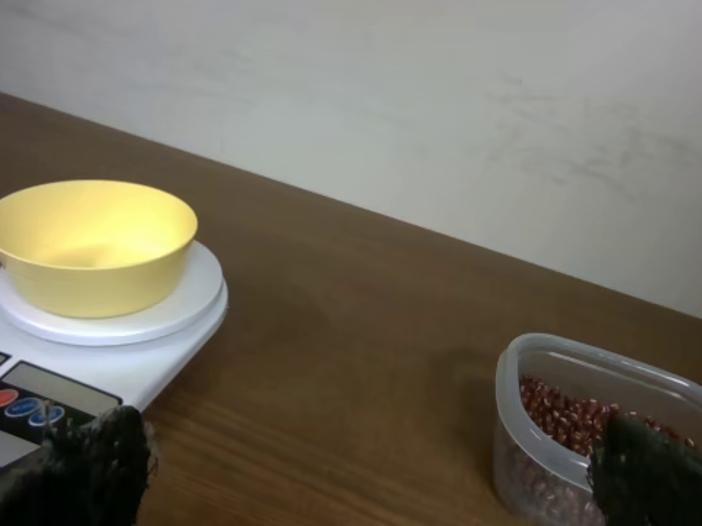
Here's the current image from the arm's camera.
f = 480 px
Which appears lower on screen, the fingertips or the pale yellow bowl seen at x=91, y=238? The fingertips.
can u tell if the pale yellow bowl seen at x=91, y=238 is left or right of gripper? Left.
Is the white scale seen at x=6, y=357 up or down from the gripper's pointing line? Down.
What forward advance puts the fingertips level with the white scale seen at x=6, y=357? Roughly 151 mm.
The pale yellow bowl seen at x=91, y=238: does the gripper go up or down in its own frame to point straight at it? Down.
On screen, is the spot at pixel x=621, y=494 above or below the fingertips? Below.
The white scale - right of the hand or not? No.
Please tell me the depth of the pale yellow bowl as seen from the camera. Roughly 350 mm.
